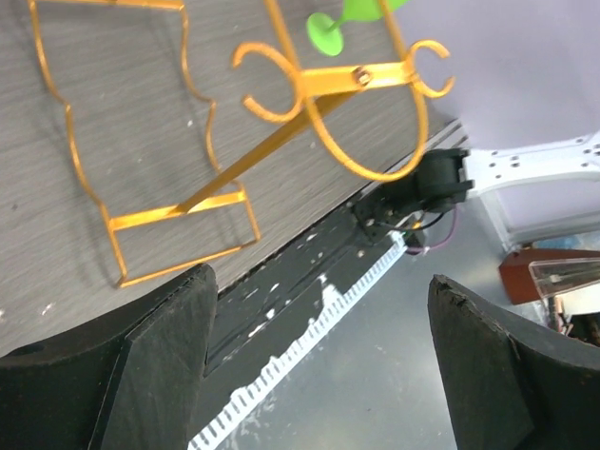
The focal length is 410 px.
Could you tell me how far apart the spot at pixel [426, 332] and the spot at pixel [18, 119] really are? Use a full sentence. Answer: The estimated distance from the spot at pixel [18, 119] to the spot at pixel [426, 332] is 61.6 cm.
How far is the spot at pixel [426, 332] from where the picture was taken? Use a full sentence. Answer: From the viewpoint of this photo, the spot at pixel [426, 332] is 67.4 cm away.
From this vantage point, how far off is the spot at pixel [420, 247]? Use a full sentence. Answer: From the lens, the spot at pixel [420, 247] is about 70.8 cm away.
